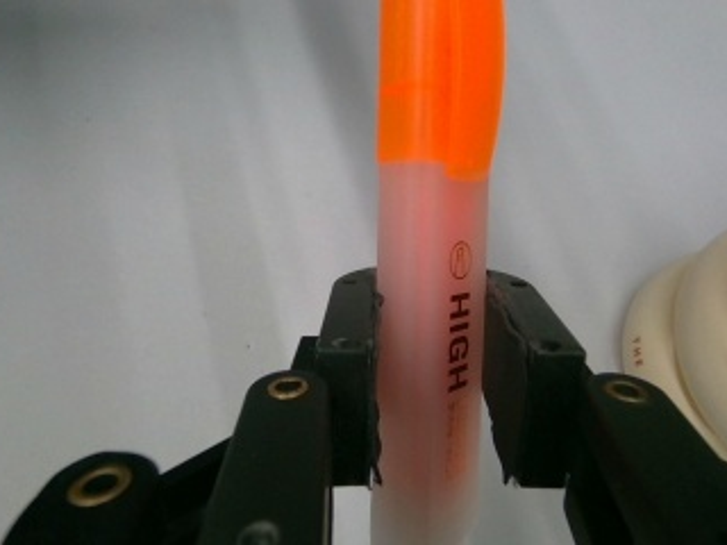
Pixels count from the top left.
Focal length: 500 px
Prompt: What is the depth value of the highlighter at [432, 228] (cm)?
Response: 7.8 cm

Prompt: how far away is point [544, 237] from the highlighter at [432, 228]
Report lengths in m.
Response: 0.169 m

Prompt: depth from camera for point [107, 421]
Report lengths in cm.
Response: 18.4 cm

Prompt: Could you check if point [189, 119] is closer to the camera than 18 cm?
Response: no

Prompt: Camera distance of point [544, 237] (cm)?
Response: 23.0 cm

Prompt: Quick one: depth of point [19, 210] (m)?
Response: 0.213 m

